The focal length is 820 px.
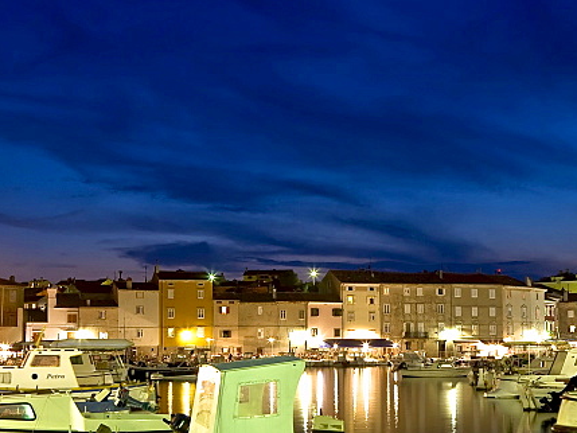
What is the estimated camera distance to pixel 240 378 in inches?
482

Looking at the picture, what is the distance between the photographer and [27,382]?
110 feet

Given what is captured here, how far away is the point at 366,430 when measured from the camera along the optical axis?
35.4 m

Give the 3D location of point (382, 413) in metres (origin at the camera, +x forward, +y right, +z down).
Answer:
(42.56, 5.04, 10.55)

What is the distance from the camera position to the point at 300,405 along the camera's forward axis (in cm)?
4901

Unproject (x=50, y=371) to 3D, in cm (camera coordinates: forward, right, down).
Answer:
(3457, -996, 659)

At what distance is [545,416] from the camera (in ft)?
128

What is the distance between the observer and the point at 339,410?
44687 millimetres

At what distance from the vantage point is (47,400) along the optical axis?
23191 mm

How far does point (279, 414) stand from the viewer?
504 inches

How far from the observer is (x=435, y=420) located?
38.9 metres

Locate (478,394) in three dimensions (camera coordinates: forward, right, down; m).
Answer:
(53.66, 12.86, 12.09)
